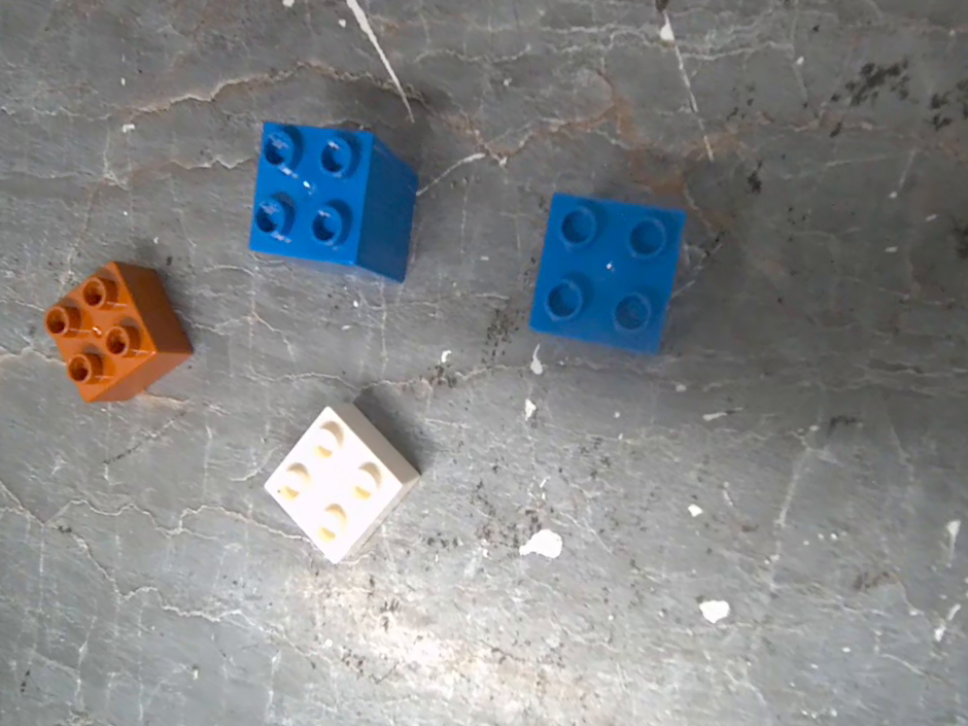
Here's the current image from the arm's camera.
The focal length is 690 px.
**Question:** A caption banner slides in from one edge of the photo. From which edge, bottom or top, must it come to cover the blue lego brick located at column 333, row 182 before the white square brick located at column 340, row 483?
1: bottom
2: top
**Answer:** 2

**Question:** Scanning the photo from top to bottom, which of the white square brick located at column 340, row 483 or the blue lego brick located at column 333, row 182 would you reach first?
1: the white square brick
2: the blue lego brick
**Answer:** 2

